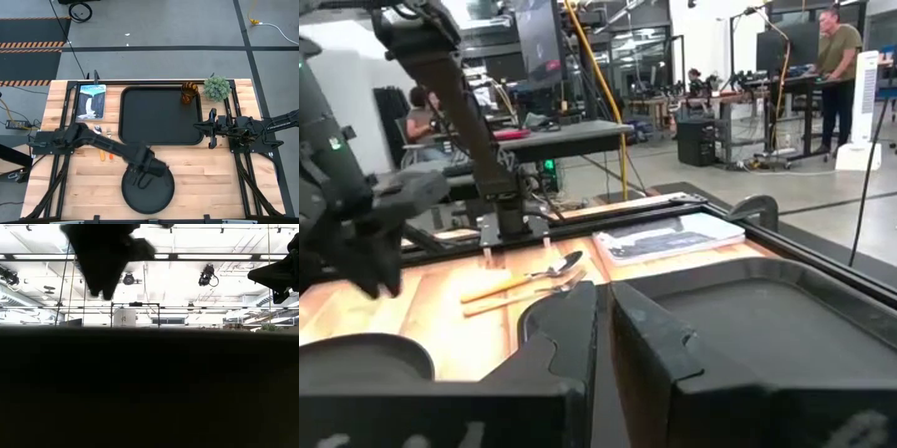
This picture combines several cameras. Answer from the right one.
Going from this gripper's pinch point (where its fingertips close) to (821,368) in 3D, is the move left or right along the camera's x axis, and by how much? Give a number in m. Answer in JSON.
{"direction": "right", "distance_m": 0.198}

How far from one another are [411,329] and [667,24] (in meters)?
5.25

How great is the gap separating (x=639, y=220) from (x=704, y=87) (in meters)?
4.28

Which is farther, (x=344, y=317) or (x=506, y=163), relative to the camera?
(x=506, y=163)

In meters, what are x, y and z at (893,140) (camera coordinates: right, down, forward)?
(3.144, -0.897, 4.493)

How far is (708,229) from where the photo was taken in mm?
709

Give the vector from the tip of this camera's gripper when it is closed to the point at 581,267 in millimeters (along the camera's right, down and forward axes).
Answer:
(-30, 47, 514)

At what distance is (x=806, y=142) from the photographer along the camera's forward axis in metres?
4.28

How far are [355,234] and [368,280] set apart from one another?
0.05m

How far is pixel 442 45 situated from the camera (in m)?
0.48

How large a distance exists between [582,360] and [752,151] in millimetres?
4801

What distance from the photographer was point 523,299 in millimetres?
550

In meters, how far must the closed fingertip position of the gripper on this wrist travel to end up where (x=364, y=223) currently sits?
0.28

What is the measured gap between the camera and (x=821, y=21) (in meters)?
4.07

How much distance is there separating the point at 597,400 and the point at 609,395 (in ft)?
0.05

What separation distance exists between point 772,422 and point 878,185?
160.51 inches

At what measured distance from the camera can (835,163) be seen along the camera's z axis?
410.9cm

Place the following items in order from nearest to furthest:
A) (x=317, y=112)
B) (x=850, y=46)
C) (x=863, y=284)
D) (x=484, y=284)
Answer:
(x=317, y=112)
(x=863, y=284)
(x=484, y=284)
(x=850, y=46)

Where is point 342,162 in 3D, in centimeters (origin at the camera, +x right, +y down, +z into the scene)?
(-19.3, -4.7, 29.1)

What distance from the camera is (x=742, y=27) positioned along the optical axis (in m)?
4.74

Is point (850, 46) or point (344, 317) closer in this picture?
point (344, 317)

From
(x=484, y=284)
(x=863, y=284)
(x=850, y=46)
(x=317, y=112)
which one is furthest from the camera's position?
(x=850, y=46)

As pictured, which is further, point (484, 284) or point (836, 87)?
point (836, 87)

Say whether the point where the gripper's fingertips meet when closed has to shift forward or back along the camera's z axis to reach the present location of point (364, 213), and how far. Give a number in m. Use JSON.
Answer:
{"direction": "forward", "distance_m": 0.194}

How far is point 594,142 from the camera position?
1.35m

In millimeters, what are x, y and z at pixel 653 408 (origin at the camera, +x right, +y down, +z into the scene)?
(11, 36, 79)

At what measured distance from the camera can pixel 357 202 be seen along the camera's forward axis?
30.3 centimetres
